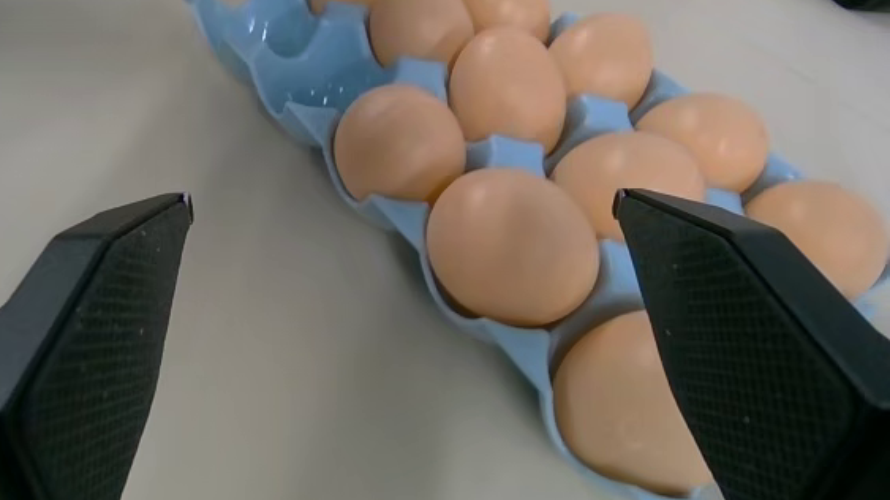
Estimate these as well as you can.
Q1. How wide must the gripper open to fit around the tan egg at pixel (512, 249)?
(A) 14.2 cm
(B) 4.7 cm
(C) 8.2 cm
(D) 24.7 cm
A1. B

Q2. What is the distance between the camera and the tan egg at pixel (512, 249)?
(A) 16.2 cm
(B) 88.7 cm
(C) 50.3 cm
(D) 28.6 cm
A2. A

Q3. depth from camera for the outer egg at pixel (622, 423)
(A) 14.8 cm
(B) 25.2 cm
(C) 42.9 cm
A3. A

